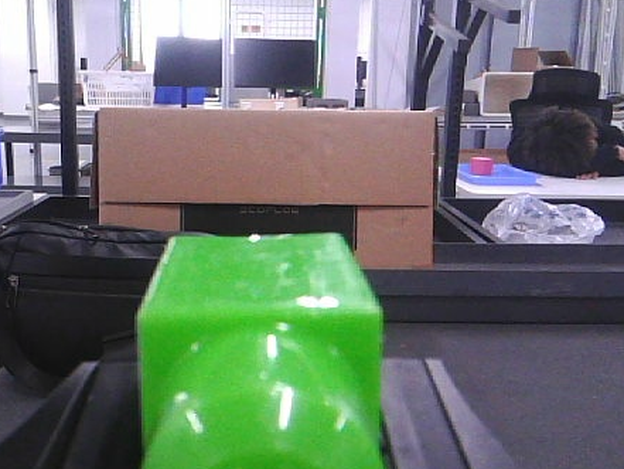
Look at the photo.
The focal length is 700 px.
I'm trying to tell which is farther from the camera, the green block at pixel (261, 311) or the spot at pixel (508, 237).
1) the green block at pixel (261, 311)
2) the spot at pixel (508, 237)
2
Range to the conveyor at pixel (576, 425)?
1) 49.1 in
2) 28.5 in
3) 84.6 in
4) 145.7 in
2
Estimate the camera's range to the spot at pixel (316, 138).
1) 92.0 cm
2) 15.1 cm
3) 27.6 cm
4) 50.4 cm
1
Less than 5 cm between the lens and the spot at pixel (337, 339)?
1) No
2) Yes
1
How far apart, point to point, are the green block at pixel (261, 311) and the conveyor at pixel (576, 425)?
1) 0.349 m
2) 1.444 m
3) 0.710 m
3
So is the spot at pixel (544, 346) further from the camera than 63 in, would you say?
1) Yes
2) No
2
